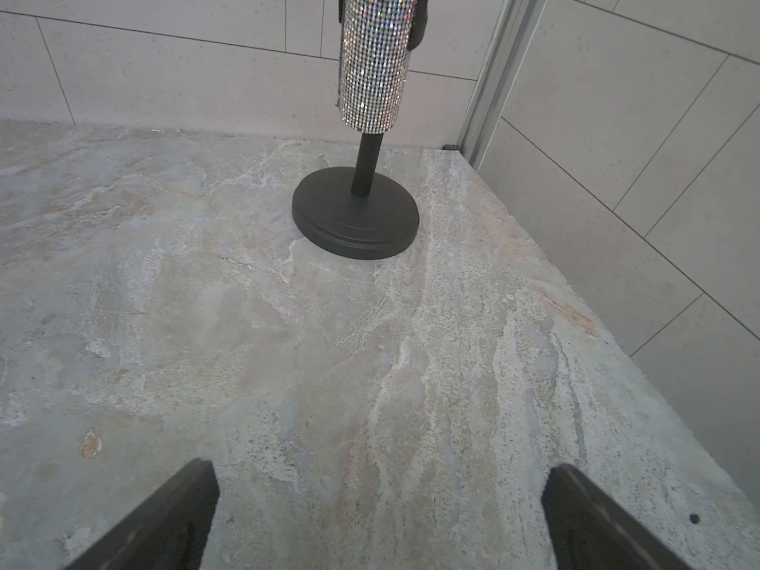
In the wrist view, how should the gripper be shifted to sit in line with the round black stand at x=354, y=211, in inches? 1.0 to the left / 0.0 up
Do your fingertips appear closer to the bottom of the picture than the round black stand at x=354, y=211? yes
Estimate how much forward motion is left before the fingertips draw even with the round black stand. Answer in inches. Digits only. 8.8
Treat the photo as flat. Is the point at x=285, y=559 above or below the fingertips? below
